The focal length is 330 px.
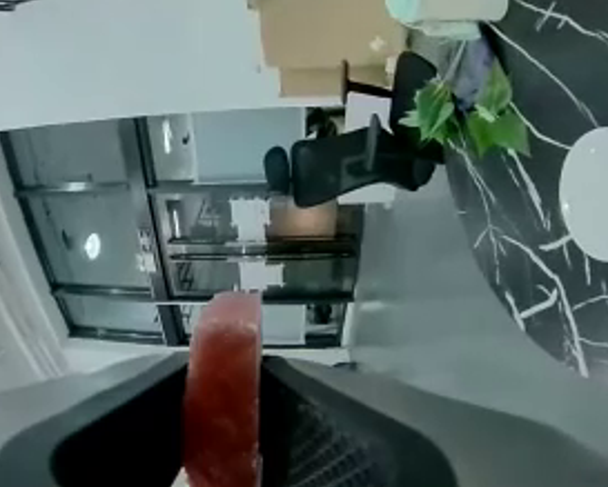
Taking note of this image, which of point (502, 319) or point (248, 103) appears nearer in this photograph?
point (502, 319)

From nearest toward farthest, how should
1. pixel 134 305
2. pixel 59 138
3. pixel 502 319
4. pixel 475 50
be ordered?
pixel 475 50 < pixel 502 319 < pixel 59 138 < pixel 134 305

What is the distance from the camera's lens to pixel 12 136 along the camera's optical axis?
10.361 ft

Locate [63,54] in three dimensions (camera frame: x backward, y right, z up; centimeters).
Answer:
(-246.6, -232.9, 184.7)

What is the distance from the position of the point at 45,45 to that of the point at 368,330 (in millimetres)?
4792

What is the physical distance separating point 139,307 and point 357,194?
3.75 metres

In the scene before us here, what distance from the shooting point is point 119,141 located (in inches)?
133.01

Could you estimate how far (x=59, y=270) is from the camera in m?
4.33

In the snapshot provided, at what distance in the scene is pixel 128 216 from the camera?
12.899ft

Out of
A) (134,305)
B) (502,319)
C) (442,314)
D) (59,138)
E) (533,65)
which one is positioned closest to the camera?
(533,65)

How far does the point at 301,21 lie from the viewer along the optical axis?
2.59m

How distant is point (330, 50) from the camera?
2.73 metres

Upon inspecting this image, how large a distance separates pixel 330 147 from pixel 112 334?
199.79 inches

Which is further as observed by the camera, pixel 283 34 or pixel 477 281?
pixel 283 34

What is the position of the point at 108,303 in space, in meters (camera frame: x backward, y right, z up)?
(-4.736, -3.012, -1.022)

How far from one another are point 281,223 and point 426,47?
2579 mm

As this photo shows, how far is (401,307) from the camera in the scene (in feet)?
9.97

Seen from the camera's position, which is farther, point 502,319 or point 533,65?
point 502,319

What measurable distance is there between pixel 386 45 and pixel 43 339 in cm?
615.3

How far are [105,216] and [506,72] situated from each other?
4.48 m

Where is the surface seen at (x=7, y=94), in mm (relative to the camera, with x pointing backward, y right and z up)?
(-2558, -3170, 1564)

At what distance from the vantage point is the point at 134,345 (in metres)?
5.00

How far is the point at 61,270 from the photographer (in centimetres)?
433.7
